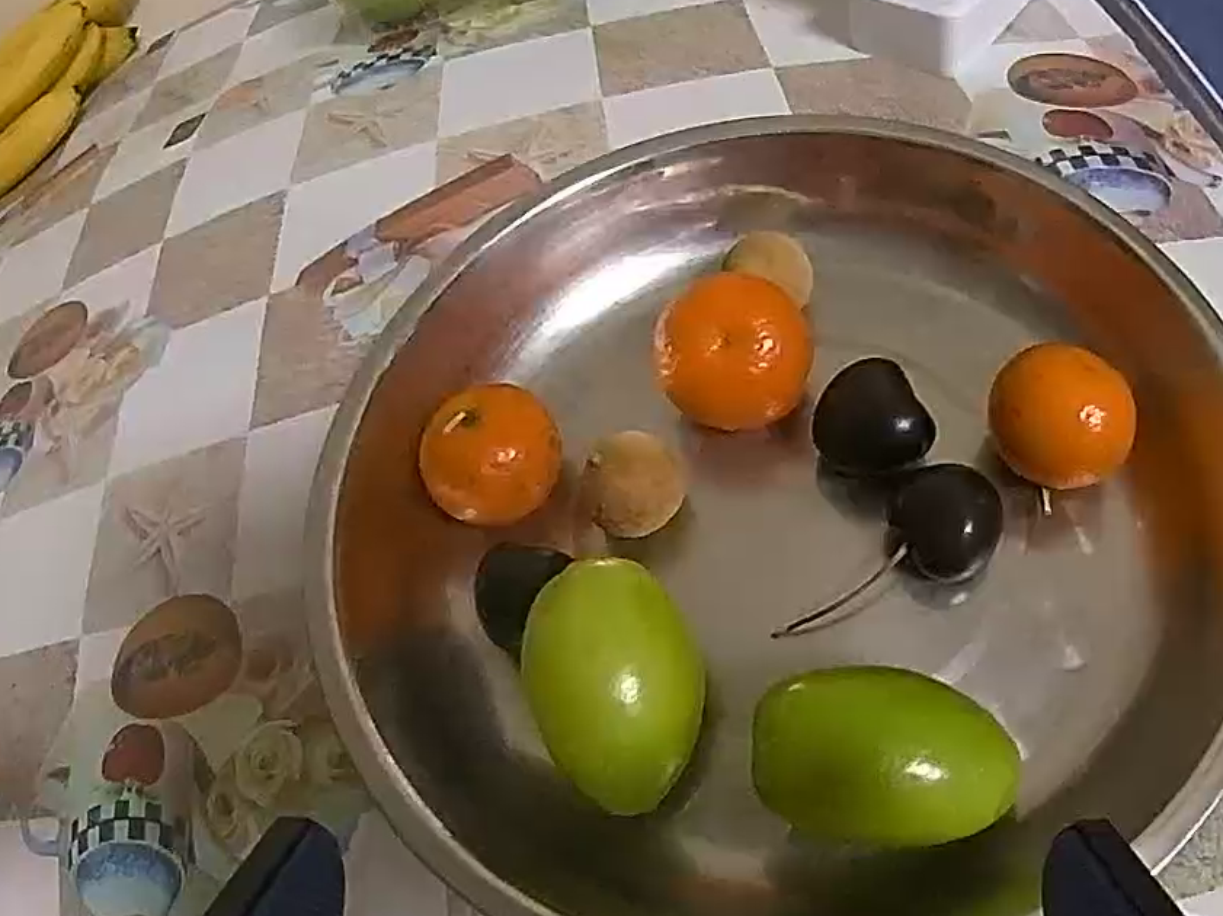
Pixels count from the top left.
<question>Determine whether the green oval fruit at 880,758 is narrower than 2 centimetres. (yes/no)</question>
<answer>No.</answer>
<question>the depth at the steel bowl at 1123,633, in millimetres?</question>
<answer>191 millimetres.</answer>
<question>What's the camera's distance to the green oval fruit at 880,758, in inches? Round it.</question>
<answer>6 inches.</answer>
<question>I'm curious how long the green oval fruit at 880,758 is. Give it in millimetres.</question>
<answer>53 millimetres.</answer>
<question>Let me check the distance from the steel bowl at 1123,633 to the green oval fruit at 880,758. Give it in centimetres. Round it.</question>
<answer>7 centimetres.</answer>
